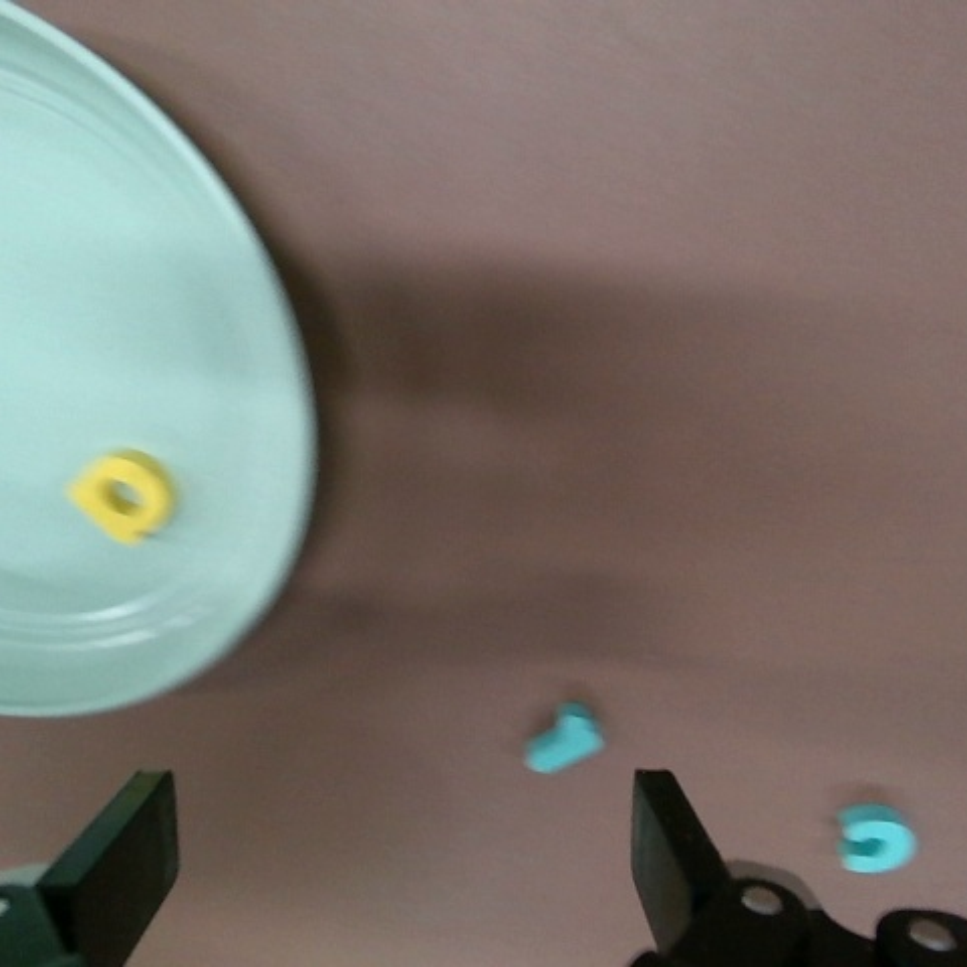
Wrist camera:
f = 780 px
**Question:** How far forward until the jaws are level with the green plate at (47, 687)? [inches] Reply in plain English.
**Answer:** 3.0 inches forward.

**Question:** Relative to the gripper, how far over to the left or right is the green plate at (47, 687)? [inches] Reply in plain English.
**Answer:** 4.6 inches to the left, approximately.

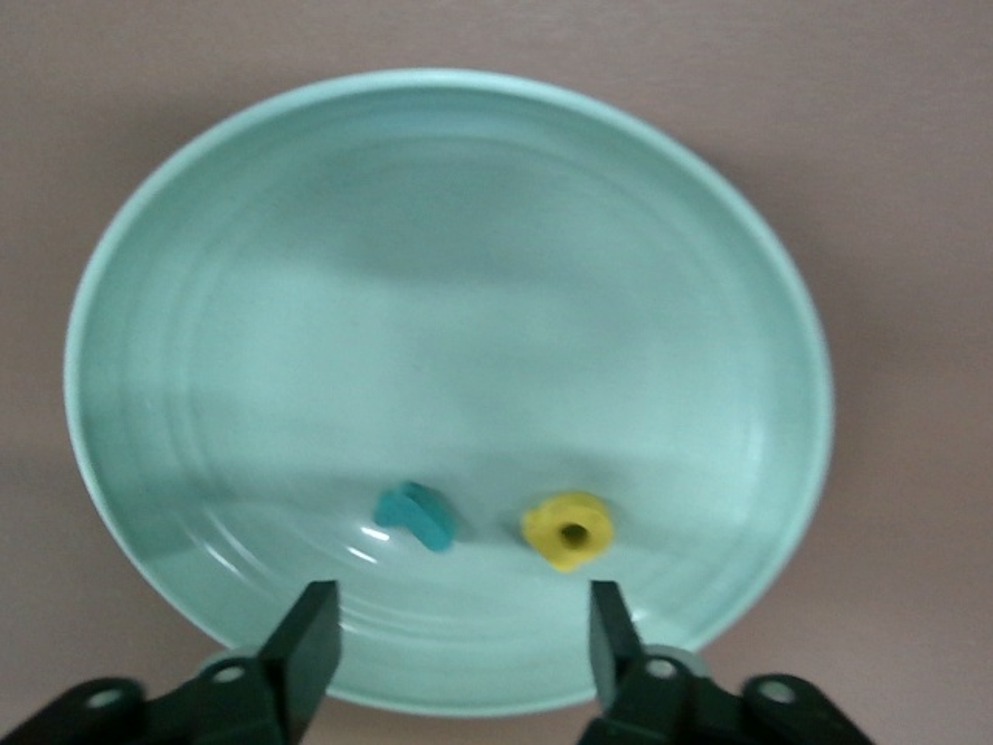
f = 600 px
**Question:** How far forward until the jaws are level with the green plate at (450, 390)? [inches] Reply in plain English.
**Answer:** 0.6 inches forward.

